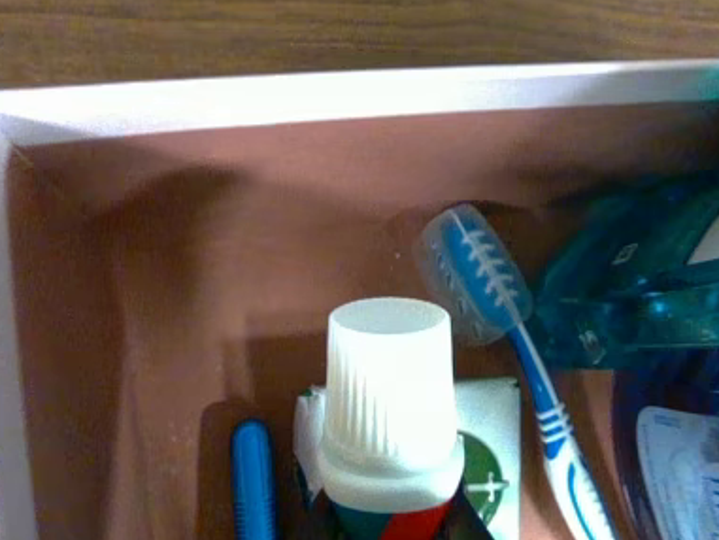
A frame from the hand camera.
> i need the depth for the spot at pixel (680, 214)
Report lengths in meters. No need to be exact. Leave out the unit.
0.13
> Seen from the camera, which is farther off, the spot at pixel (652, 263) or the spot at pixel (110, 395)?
spot at pixel (110, 395)
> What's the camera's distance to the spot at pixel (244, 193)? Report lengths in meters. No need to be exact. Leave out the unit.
0.14
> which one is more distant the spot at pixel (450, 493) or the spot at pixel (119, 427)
spot at pixel (119, 427)
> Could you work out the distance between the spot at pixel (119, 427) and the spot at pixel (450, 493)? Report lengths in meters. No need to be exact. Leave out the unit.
0.10
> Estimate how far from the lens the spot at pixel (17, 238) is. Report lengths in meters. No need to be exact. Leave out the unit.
0.09
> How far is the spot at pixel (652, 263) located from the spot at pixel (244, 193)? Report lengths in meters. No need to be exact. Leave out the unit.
0.09
